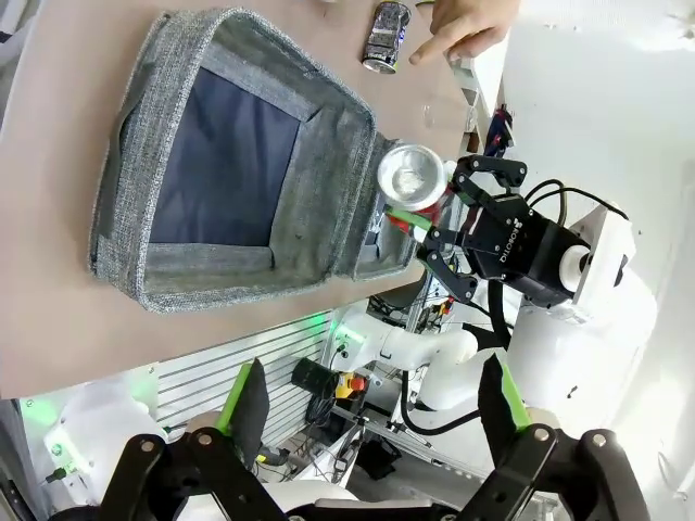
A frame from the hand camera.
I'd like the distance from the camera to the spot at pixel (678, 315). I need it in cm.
I'd say 241 centimeters.
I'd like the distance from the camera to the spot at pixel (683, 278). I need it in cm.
I'd say 247 centimeters.
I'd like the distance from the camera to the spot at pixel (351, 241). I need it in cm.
I'd say 55 centimeters.
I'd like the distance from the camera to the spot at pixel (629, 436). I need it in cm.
I'd say 251 centimeters.
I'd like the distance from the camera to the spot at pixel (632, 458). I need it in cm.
I'd say 230 centimeters.
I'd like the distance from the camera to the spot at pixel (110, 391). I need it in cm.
I'd say 45 centimeters.
